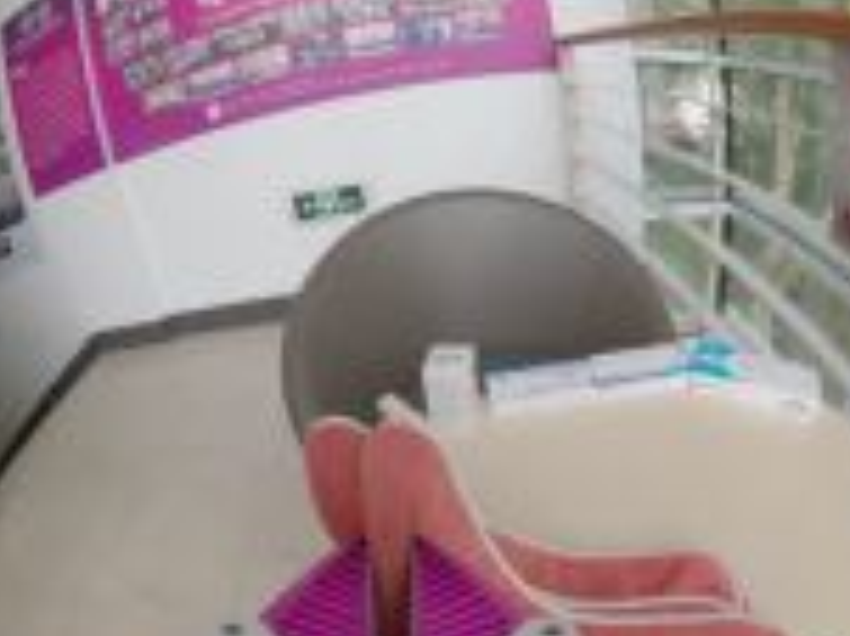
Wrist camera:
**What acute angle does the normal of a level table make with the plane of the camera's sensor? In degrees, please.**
Around 27 deg.

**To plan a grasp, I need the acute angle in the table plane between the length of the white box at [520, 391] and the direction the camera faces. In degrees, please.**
Around 86 deg.

